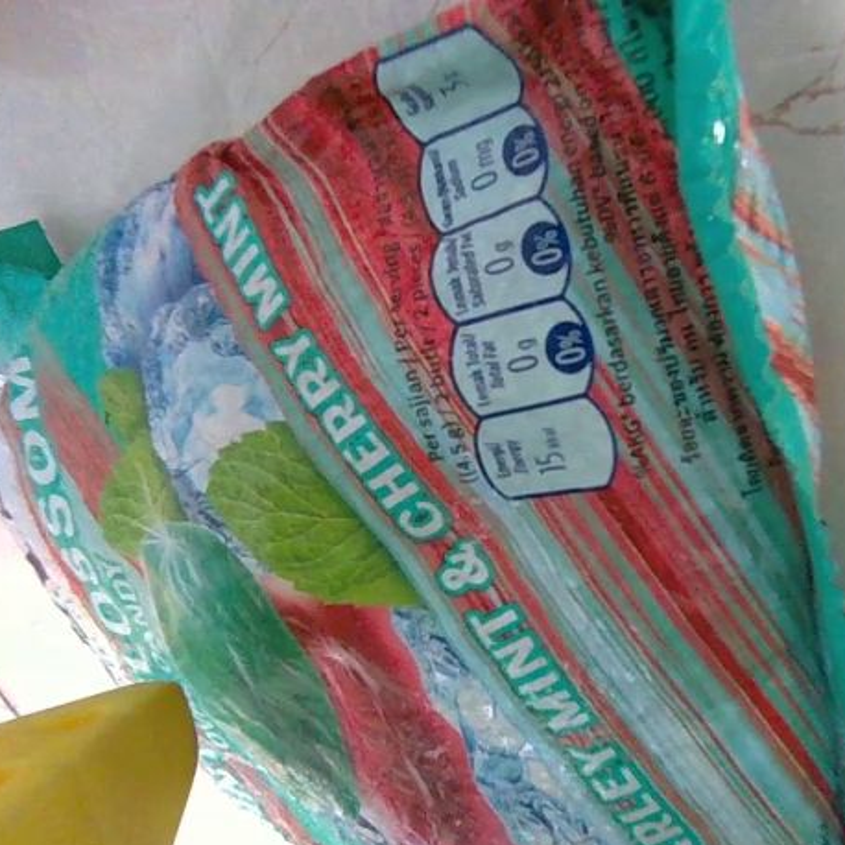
Q1. Left of the end effector or right of it, where's the packet at pixel (x=401, y=441)?
(A) right (B) left
A1. B

Q2. What's the camera depth reading for the packet at pixel (x=401, y=441)?
(A) 0.101 metres (B) 0.068 metres
A2. B

